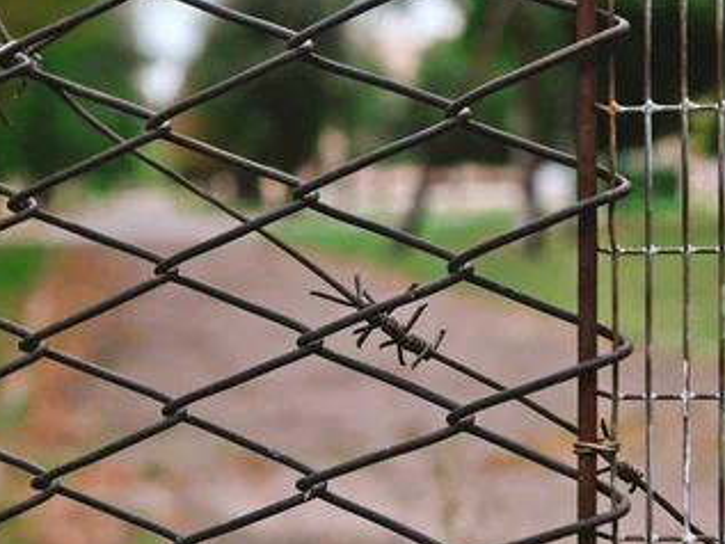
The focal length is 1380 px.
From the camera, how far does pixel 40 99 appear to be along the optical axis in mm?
37178

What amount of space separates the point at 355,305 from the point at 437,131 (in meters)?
0.17

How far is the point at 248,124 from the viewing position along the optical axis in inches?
2166

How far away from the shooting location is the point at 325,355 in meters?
1.20

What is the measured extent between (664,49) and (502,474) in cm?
1595

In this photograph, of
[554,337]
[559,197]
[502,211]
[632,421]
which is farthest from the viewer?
[502,211]

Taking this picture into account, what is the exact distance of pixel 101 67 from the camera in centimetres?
4556

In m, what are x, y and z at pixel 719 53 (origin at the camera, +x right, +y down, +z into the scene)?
(0.32, -0.19, 1.23)

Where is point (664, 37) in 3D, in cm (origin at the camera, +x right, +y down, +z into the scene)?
(461, -357, 2105)

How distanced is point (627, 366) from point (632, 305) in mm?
5677

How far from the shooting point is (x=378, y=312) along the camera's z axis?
122 centimetres

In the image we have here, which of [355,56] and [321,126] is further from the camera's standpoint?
[321,126]

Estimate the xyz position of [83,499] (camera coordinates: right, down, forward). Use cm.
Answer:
(-27, 22, 131)

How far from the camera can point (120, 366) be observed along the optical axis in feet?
44.2

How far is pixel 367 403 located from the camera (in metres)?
11.1

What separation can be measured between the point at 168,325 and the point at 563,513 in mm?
10300

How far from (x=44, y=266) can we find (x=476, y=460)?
20034mm

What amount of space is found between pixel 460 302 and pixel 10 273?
9703mm

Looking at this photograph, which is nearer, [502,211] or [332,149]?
[502,211]

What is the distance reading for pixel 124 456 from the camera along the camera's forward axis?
29.4ft

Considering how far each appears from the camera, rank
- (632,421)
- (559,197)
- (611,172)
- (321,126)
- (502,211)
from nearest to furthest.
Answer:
(611,172)
(632,421)
(559,197)
(502,211)
(321,126)

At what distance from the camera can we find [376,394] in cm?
1175
